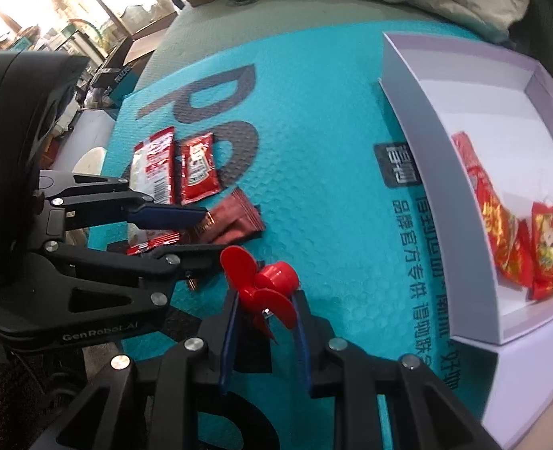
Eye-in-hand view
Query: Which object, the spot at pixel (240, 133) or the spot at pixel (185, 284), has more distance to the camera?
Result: spot at pixel (240, 133)
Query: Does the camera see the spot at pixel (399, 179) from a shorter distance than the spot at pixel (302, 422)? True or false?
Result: False.
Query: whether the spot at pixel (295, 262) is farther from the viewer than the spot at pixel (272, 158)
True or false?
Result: False.
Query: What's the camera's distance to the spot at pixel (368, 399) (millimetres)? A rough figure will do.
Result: 52
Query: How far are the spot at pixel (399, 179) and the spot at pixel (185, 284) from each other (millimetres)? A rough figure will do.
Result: 171
